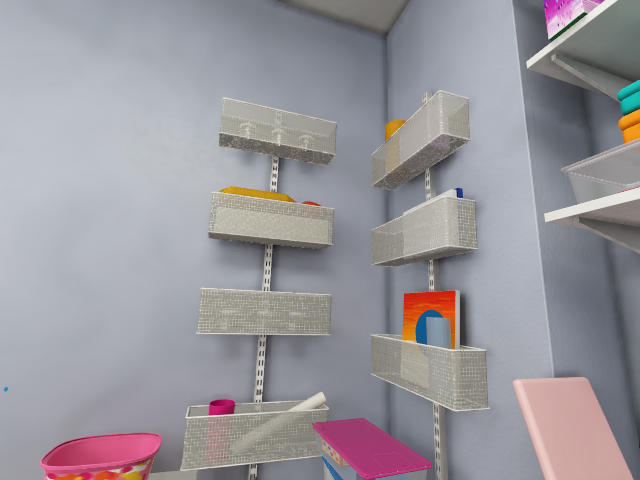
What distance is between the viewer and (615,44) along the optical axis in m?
0.659

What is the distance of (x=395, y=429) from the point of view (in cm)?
120.5

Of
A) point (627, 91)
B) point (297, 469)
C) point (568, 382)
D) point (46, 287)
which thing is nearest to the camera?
point (627, 91)

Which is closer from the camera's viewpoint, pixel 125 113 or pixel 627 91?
pixel 627 91

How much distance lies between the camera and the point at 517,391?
0.616 meters

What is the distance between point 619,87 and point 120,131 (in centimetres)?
146.9

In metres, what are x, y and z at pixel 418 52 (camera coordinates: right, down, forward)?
(0.409, -0.779, 1.319)

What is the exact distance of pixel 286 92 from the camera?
4.530ft

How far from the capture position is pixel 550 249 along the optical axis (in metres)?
0.744

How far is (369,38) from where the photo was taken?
5.205ft

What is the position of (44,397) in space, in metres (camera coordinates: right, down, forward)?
(-0.811, 0.463, 0.934)

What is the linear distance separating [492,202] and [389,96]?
0.890m

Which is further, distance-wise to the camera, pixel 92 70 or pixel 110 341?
pixel 92 70

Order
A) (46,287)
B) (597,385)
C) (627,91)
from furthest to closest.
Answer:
1. (46,287)
2. (597,385)
3. (627,91)

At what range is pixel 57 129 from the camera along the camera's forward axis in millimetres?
1078

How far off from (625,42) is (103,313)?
151.7 centimetres

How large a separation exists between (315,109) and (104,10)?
874 millimetres

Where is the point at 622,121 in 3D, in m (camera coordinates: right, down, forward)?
(0.537, -0.210, 0.563)

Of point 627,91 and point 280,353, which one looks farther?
point 280,353

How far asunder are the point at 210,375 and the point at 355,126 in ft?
3.878

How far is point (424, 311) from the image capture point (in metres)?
1.039

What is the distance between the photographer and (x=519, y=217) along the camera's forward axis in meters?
0.791

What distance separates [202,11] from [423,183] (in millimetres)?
1162
